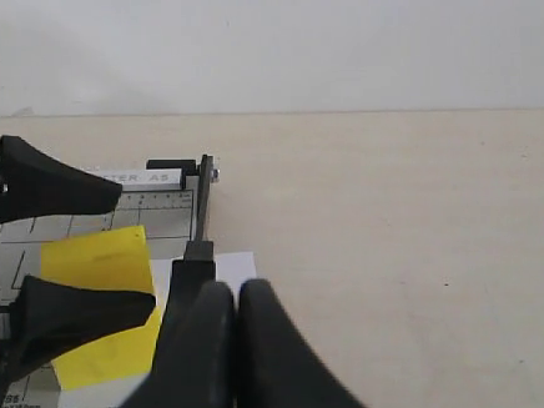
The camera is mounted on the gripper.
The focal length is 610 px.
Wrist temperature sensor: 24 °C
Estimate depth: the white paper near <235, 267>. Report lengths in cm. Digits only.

47.1

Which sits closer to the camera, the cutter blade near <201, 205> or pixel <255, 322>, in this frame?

pixel <255, 322>

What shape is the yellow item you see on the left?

It is roughly rectangular.

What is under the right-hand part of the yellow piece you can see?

A white sheet of paper

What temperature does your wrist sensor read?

24 °C

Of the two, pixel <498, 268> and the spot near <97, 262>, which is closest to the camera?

spot near <97, 262>

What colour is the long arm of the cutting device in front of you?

Black

